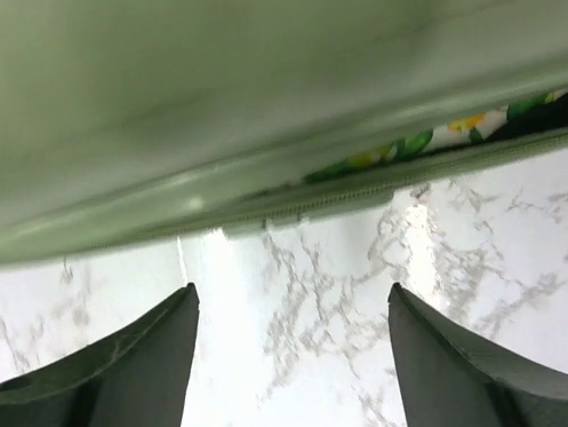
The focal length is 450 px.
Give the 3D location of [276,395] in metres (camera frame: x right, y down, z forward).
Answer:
(-0.005, 0.124, 0.299)

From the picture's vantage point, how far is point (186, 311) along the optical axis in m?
0.13

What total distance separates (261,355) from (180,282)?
0.241 feet

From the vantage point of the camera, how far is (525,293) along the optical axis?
0.880 ft

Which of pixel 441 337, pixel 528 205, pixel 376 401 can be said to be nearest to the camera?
pixel 441 337

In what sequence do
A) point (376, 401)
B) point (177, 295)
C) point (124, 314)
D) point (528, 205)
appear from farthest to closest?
point (124, 314), point (376, 401), point (528, 205), point (177, 295)

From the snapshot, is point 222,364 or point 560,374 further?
point 222,364

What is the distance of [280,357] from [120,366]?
0.730ft

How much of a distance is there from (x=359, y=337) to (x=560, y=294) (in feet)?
0.41

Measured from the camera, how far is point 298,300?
0.29m

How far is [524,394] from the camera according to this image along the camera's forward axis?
2.34 inches

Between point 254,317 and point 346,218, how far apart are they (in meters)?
0.09

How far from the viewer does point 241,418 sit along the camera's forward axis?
0.30 meters

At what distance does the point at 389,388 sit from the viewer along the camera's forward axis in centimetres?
28.7

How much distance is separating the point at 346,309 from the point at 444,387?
198mm

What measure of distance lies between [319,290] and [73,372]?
21.6cm

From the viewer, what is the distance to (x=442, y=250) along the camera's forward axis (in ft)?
0.90

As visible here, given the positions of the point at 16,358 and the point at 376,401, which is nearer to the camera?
the point at 376,401

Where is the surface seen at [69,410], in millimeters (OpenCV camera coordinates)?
(-32, 29, 66)

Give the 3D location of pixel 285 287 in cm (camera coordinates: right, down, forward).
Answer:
(0.1, 4.9, 29.1)

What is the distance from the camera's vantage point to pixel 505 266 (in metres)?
0.27

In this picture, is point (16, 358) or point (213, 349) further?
point (16, 358)

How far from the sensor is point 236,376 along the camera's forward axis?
0.30 metres
